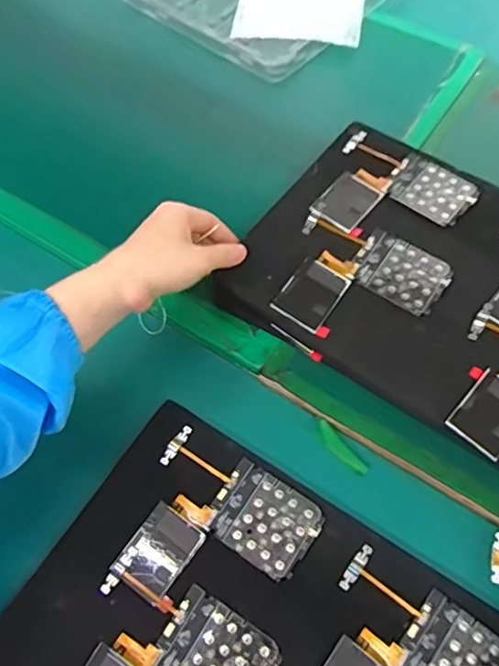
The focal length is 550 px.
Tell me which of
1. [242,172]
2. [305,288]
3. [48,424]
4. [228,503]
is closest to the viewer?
[48,424]

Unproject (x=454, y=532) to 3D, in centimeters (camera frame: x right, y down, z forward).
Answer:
(15.9, 15.5, 42.8)

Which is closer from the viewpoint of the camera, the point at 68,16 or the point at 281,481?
the point at 281,481

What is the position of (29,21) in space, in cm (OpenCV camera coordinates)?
(-31.7, -44.9, 80.5)

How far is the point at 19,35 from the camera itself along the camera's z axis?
0.81 m

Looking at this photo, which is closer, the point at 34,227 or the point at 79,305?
the point at 79,305

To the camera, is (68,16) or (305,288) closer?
(305,288)

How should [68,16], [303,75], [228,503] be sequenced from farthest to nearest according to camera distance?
[68,16] > [303,75] > [228,503]

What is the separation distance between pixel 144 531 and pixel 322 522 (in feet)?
0.44

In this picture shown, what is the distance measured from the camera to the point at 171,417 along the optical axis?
0.46 metres

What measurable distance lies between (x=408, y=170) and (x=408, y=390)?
0.23 meters

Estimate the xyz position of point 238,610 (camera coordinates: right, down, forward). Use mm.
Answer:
(-8, 197, 386)

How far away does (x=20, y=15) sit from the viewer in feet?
2.60

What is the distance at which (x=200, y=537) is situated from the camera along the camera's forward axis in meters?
0.41

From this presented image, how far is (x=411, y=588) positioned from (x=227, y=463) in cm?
16.2

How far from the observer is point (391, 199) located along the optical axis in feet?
1.73

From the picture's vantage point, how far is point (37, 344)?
13.80 inches

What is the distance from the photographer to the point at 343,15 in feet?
2.28

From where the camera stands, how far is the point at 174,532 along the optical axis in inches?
16.19

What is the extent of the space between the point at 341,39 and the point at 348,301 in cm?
38.8

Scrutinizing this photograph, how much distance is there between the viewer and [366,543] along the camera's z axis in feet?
1.35

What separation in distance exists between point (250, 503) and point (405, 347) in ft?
0.58

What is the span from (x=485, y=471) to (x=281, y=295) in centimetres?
21.0
